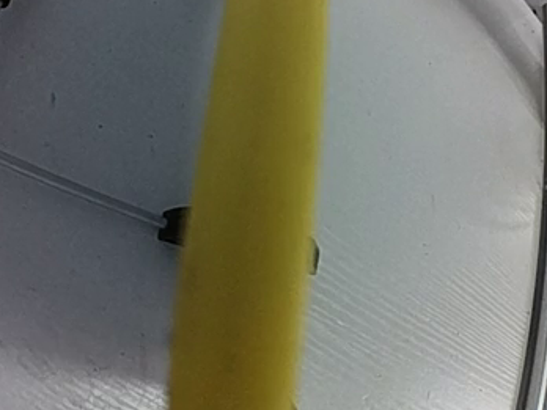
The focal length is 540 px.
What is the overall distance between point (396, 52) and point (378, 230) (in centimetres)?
14.0

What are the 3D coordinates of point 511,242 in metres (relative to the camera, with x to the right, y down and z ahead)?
(0.193, 0.035, 0.408)

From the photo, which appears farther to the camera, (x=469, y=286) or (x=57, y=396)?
(x=469, y=286)

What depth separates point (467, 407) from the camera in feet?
1.077

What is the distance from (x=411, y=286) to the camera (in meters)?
0.318

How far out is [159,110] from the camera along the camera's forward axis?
0.800 feet

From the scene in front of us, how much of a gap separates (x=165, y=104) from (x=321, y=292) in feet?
0.405

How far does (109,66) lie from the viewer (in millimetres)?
233

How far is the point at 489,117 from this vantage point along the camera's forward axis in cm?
43.4

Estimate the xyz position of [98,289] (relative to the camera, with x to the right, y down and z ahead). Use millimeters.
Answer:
(-70, 36, 208)

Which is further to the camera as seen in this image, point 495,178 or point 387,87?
point 495,178

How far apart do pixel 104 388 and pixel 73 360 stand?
0.056ft

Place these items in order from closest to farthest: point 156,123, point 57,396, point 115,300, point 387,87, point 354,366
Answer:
1. point 57,396
2. point 115,300
3. point 156,123
4. point 354,366
5. point 387,87

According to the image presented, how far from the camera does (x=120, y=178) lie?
22.5 centimetres

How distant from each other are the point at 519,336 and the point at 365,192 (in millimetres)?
194

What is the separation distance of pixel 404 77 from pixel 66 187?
25.4cm

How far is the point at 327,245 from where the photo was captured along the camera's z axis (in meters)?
0.285

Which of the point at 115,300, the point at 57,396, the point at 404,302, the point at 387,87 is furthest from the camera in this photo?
the point at 387,87

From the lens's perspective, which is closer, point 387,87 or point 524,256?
point 387,87

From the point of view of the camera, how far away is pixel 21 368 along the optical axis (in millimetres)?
182

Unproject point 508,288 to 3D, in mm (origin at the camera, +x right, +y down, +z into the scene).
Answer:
(182, 69, 389)

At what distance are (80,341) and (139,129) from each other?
0.097 metres

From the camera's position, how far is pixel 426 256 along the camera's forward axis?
0.334 meters
